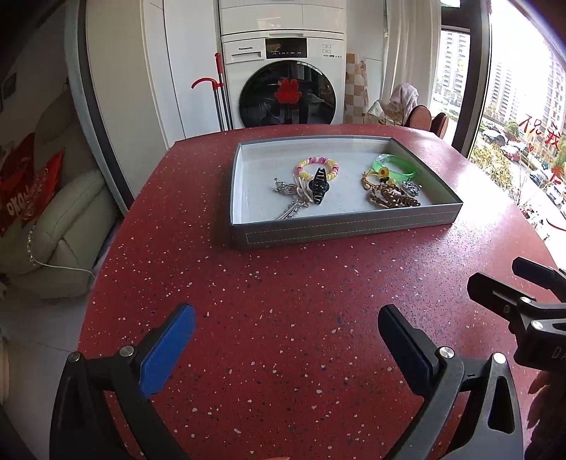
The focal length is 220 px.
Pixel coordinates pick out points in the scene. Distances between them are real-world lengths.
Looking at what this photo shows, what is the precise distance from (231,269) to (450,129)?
4.133 feet

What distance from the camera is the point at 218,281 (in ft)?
0.654

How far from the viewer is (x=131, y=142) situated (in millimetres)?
658

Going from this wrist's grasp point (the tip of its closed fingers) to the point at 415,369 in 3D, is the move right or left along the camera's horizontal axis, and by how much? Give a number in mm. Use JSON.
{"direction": "right", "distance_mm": 53}

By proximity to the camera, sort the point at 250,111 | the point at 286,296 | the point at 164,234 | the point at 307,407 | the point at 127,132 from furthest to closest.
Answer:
1. the point at 250,111
2. the point at 127,132
3. the point at 164,234
4. the point at 286,296
5. the point at 307,407

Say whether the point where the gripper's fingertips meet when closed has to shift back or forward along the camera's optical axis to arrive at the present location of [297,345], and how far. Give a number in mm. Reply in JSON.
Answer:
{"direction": "forward", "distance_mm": 25}

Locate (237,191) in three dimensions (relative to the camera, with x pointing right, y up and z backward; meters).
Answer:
(-0.060, 0.064, -0.265)

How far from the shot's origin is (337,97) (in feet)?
3.090

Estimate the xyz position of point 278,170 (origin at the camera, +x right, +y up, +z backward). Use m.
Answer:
(-0.010, 0.111, -0.326)

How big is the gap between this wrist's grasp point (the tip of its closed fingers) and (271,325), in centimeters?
5.1

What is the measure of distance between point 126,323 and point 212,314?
0.326 feet

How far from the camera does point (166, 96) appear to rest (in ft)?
2.259

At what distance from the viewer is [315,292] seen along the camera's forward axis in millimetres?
187

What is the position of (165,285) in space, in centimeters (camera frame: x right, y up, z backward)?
(-12.3, -4.4, -19.7)

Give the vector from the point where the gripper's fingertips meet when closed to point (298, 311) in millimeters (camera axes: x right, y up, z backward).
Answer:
(11, -23, -45)

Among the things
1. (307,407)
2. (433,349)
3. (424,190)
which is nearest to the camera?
(433,349)

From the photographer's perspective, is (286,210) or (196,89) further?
(196,89)

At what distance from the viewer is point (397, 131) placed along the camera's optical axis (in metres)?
0.479

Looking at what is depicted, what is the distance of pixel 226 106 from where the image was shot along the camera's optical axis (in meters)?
0.746

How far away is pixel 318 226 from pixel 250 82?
984 millimetres

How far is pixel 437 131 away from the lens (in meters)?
0.671

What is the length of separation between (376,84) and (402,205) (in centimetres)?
123.6

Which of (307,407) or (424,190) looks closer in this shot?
(307,407)

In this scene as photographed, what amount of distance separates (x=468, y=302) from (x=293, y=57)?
1.112 metres

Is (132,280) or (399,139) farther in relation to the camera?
(399,139)

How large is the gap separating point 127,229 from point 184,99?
3.072ft

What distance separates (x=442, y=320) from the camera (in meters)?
0.155
